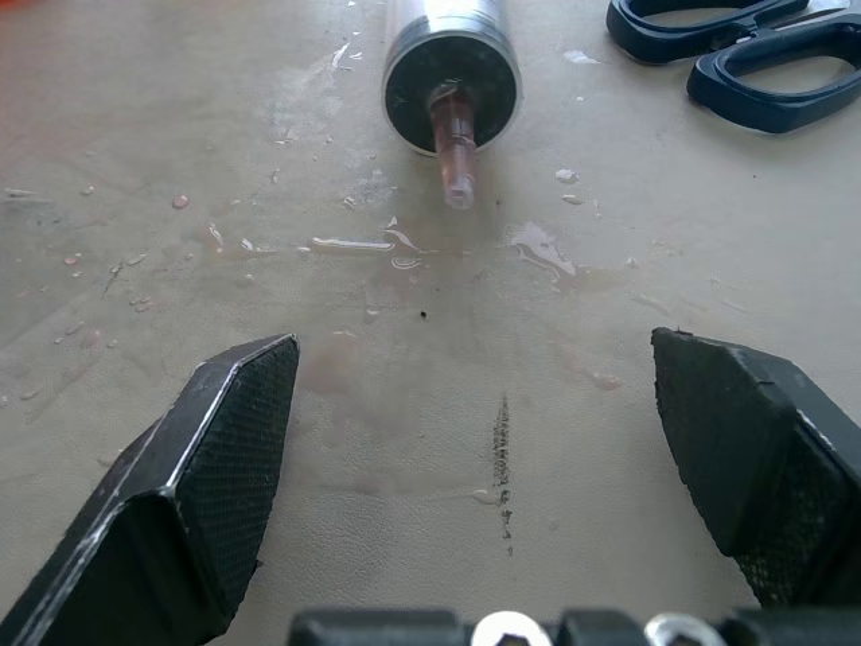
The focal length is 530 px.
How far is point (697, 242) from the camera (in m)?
0.126
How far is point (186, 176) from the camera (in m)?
0.149
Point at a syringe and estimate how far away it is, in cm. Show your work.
Position in the image: (452, 73)
Edges: (384, 104), (517, 104)
Size in pixels = 517 - 384 = 133 px
Actual size ≈ 3.3 cm
Depth = focal length · actual size / size in pixels = 530 · 3.3 / 133 = 13.2 cm
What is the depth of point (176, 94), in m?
0.169
